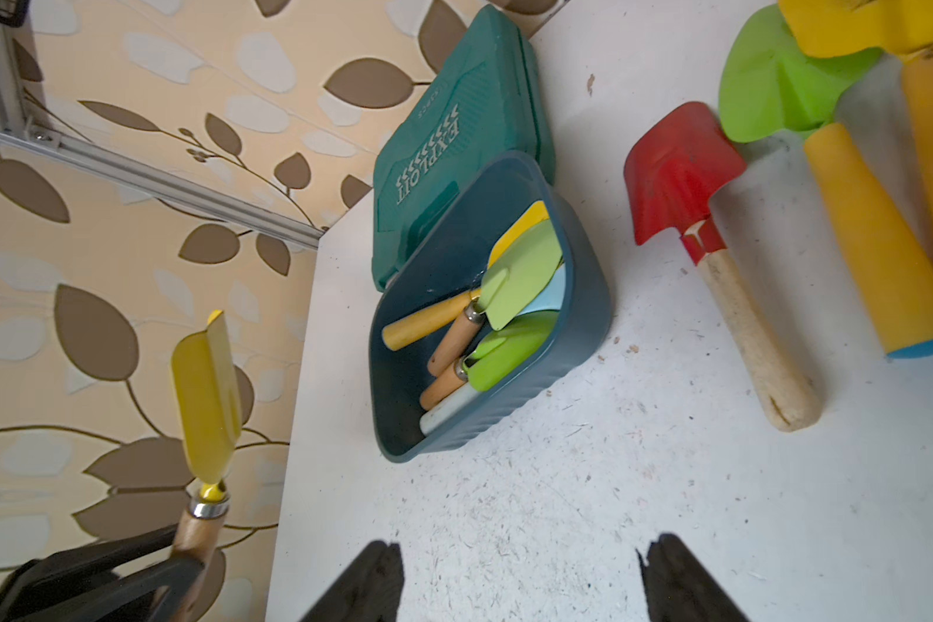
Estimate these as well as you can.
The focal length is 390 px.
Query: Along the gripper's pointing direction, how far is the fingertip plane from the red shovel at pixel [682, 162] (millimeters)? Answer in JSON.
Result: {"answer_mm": 188}
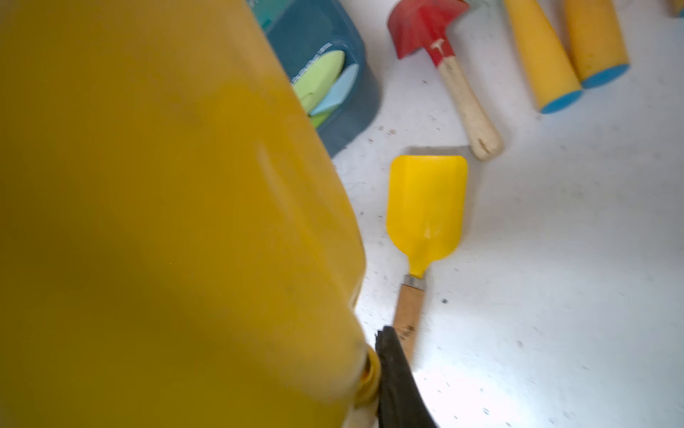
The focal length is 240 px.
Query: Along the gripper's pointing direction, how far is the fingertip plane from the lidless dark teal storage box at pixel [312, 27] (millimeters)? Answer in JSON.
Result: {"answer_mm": 279}
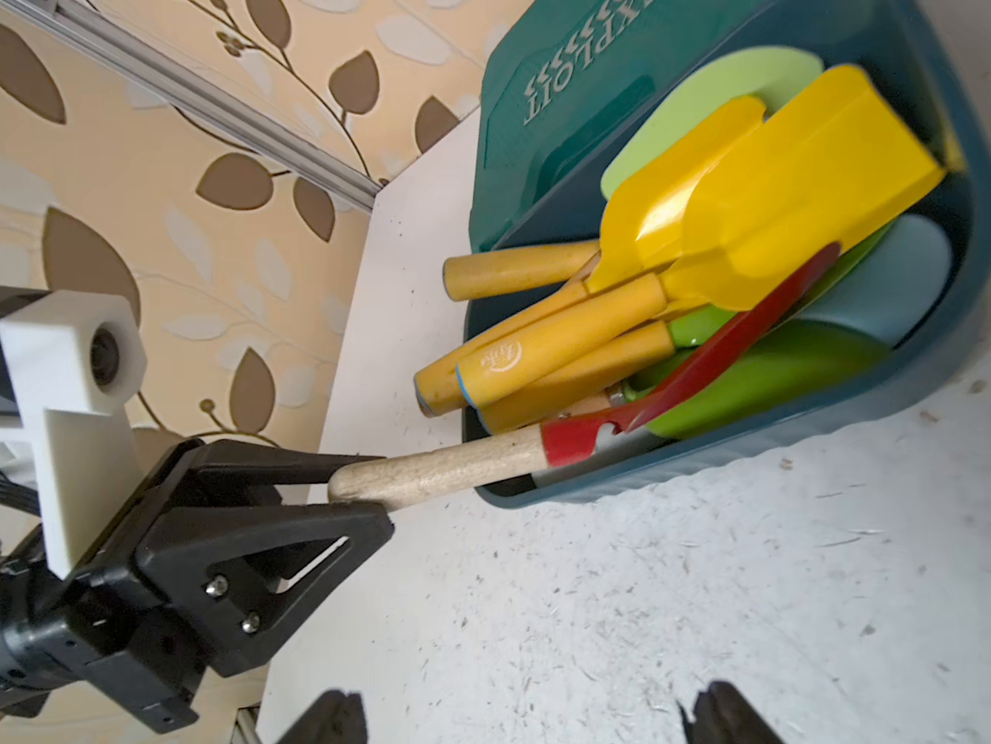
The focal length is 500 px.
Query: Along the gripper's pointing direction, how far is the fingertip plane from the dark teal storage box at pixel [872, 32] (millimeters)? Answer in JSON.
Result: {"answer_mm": 158}
